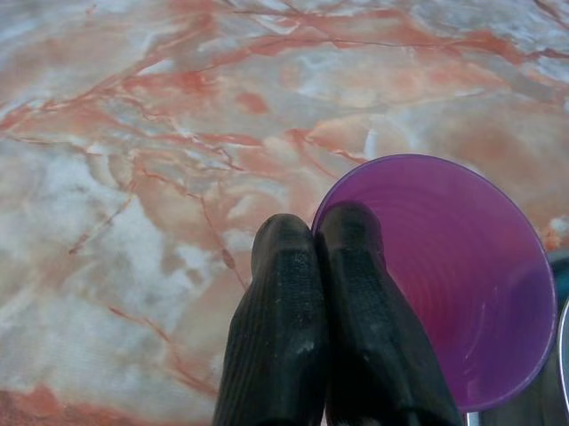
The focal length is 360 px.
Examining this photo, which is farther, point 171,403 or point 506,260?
point 171,403

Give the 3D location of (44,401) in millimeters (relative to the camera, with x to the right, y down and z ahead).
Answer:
(-108, 86, 158)

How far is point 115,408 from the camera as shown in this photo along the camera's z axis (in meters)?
0.159

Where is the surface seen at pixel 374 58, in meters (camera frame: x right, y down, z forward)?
(0.080, -0.138, 0.329)

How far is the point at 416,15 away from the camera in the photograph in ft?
1.255

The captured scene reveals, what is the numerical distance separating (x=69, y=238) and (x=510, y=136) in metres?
0.325

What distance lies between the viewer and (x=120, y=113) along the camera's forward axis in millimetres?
258

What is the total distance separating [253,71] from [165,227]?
16.0 centimetres

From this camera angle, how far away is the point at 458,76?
32.7 centimetres

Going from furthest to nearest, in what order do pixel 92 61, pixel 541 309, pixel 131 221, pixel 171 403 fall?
pixel 92 61
pixel 131 221
pixel 171 403
pixel 541 309

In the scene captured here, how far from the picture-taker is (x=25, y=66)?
0.276m

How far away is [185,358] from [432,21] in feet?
1.298

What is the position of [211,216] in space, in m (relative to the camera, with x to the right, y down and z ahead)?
(-0.046, 0.004, 0.219)

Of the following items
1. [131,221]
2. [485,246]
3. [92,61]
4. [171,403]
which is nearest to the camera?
[485,246]

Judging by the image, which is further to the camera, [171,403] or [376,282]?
[171,403]

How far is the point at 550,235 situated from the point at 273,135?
0.201m

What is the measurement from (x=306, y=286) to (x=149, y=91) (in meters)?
0.256

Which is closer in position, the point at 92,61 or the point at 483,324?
the point at 483,324

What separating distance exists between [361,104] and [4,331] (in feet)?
0.891

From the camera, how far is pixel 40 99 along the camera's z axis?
10.16 inches

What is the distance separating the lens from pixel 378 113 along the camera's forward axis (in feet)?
0.941

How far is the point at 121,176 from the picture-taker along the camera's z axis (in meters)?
0.228

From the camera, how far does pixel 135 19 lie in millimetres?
325
